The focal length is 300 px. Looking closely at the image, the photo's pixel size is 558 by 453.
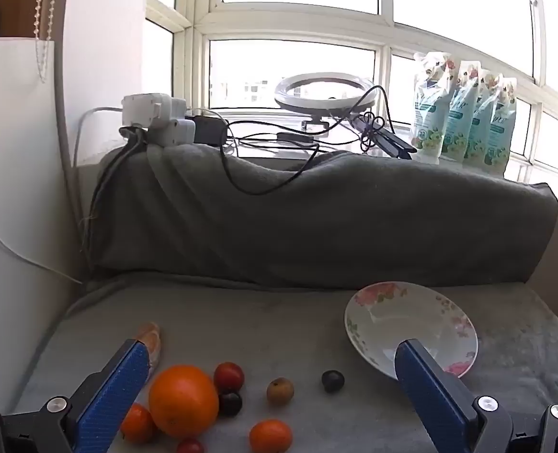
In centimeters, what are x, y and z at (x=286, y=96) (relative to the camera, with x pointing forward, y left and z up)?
(62.4, -1.7, 29.8)

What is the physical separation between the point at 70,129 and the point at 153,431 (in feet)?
1.359

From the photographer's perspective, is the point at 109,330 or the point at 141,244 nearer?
the point at 109,330

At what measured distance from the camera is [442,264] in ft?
1.405

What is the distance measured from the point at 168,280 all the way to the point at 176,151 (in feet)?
0.635

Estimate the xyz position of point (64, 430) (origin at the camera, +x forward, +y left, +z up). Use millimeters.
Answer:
(48, 58, -53)

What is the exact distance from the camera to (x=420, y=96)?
527 millimetres

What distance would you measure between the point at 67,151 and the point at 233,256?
0.989ft

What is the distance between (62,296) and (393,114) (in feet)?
4.045

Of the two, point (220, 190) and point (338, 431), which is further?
point (220, 190)

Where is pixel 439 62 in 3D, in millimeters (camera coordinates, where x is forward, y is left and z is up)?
(461, -321, 339)

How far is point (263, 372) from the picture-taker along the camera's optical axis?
0.290 metres

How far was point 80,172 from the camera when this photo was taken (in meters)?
0.361

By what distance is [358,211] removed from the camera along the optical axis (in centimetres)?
36.6

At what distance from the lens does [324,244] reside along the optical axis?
0.392m

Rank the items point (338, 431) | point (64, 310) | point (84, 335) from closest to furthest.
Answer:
1. point (338, 431)
2. point (84, 335)
3. point (64, 310)

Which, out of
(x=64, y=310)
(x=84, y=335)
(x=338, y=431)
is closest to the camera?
(x=338, y=431)

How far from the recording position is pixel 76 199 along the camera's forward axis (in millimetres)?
375

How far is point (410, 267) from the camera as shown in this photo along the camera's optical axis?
1.415 ft

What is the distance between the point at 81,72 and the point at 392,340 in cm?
60.2

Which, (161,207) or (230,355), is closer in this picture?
(230,355)

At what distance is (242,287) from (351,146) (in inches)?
11.07

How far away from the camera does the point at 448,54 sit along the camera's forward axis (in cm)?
43.9
